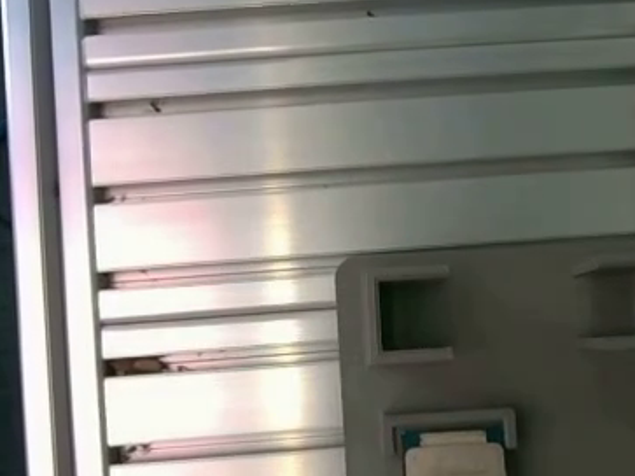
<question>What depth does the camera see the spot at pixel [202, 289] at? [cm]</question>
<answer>About 32.5 centimetres.</answer>
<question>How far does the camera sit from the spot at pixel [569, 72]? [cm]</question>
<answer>I'd estimate 32.0 centimetres.</answer>
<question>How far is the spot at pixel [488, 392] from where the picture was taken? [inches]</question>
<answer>The spot at pixel [488, 392] sits about 11.8 inches away.</answer>
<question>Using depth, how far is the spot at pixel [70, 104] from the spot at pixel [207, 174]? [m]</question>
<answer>Straight line: 0.071 metres.</answer>
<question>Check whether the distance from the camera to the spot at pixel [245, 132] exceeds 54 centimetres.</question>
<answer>No</answer>
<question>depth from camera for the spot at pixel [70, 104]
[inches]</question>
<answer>Maybe 13.4 inches.</answer>
